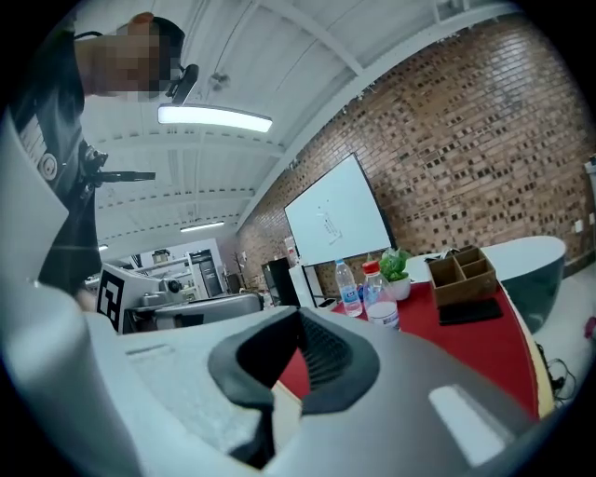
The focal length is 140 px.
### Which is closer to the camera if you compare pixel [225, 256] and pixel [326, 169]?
Checking pixel [225, 256] against pixel [326, 169], the one with less depth is pixel [326, 169].

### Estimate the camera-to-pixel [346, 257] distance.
Pixel [346, 257] has a depth from the camera of 1.40 m.

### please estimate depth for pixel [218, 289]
Seen from the camera, pixel [218, 289] lies at a depth of 5.03 m.

